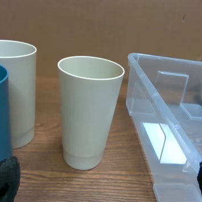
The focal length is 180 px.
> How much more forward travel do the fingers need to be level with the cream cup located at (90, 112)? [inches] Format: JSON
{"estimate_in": 5.3}
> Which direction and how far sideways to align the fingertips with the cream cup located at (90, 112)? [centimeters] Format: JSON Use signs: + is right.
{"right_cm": -2.5}
